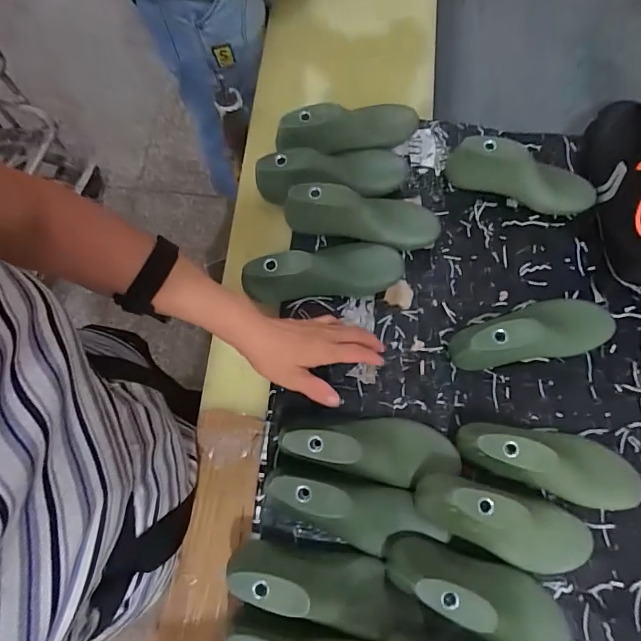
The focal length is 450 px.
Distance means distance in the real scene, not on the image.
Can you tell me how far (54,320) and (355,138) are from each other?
1.468ft

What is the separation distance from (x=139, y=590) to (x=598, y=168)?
774 millimetres

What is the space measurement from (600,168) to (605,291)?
20.5 centimetres

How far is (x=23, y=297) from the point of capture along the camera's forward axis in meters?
0.272

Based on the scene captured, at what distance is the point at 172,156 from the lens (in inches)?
60.98

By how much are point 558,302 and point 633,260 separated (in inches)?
4.31

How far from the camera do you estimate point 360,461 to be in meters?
0.440

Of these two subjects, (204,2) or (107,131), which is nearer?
(204,2)

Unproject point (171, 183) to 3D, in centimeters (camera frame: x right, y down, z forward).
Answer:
(-51.0, -47.0, 154.6)

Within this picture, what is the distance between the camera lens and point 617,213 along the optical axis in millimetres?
576

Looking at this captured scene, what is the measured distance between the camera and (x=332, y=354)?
45.0 centimetres

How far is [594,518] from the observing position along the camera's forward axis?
494 mm

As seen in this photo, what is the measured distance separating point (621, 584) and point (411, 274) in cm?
40.7

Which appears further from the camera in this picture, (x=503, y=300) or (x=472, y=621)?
(x=503, y=300)

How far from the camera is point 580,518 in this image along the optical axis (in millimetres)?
491

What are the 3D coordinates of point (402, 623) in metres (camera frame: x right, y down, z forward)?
(0.080, 0.298, 0.444)

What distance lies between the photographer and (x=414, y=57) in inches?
30.14

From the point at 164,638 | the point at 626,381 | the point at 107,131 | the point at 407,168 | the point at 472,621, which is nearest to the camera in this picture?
the point at 472,621

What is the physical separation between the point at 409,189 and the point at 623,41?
0.761 m

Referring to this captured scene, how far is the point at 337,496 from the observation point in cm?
42.7

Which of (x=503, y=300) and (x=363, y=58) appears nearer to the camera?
(x=503, y=300)

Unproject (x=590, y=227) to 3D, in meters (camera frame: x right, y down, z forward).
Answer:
(0.362, -0.124, 0.605)

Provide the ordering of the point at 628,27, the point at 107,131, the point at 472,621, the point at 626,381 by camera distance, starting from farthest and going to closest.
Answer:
1. the point at 107,131
2. the point at 628,27
3. the point at 626,381
4. the point at 472,621
